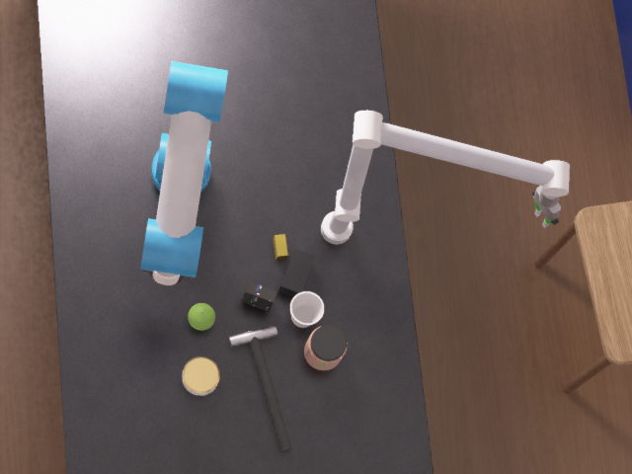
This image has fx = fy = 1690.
Operator: Looking at the can at x=200, y=376, how wide is it?
Robot: 0.08 metres
Operator: open gripper how much for the jar at x=325, y=348?
Robot: 0.09 metres
Operator: how far is it the jar at x=325, y=348 to the block at x=280, y=247
Robot: 0.28 metres
Operator: Please report the distance between the lens and the jar at x=325, y=348.
Robot: 3.83 metres
